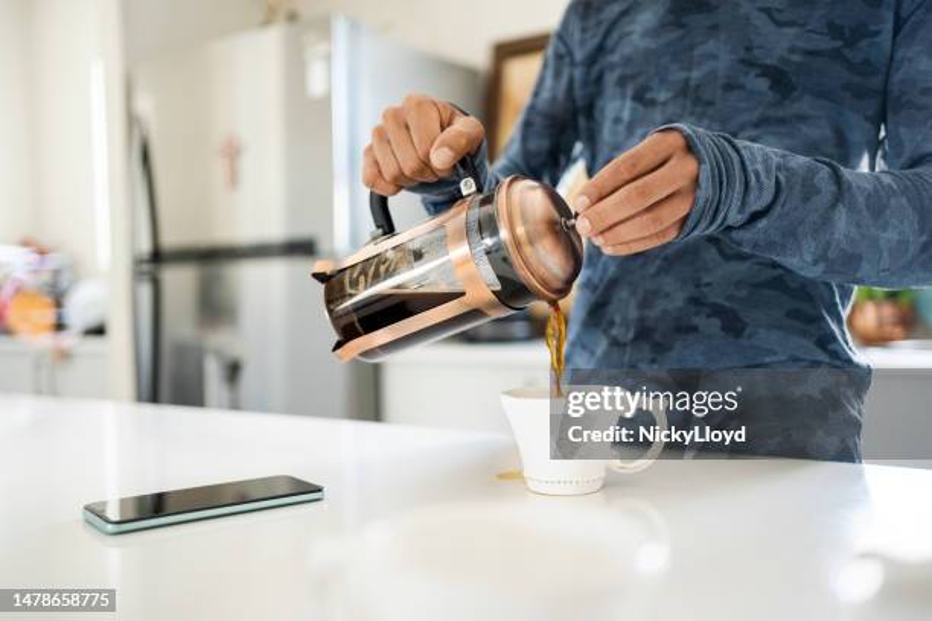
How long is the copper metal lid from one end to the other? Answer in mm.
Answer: 94 mm.
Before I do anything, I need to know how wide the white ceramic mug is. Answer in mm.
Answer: 108 mm.
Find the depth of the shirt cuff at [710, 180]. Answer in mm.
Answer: 945 mm.
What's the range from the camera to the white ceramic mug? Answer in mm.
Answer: 1015 mm.
